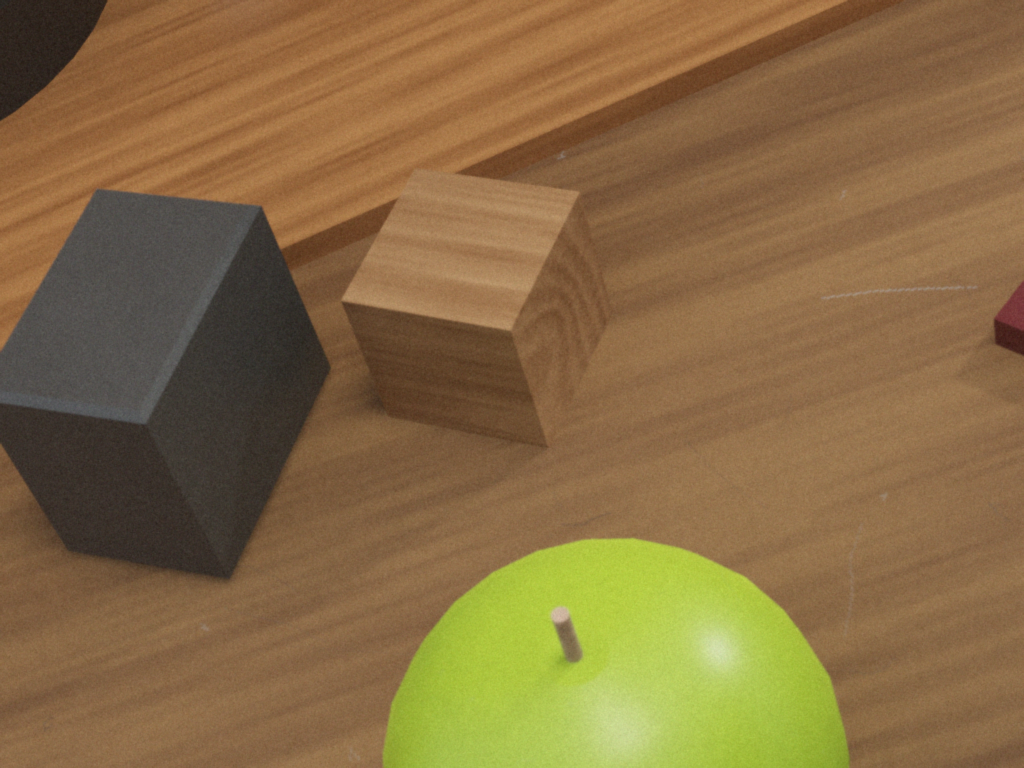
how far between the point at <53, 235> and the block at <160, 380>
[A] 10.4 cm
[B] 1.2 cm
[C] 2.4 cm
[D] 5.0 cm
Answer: A
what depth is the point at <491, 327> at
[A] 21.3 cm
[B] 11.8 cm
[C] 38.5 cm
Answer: C
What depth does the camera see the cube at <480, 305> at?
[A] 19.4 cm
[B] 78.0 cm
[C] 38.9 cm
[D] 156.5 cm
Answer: C
